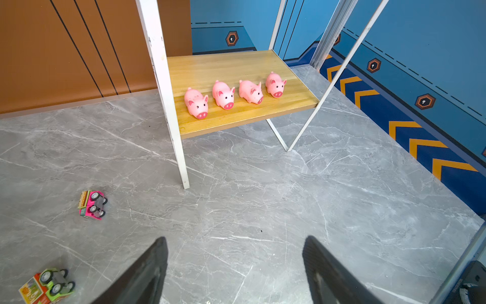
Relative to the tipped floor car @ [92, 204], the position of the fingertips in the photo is lower.
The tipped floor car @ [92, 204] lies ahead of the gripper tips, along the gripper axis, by 17.0 centimeters.
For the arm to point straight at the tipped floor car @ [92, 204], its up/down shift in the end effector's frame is 13.0 centimeters down.
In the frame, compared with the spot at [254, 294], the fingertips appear higher.
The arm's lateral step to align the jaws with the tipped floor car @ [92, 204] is 25.2 centimeters to the left.
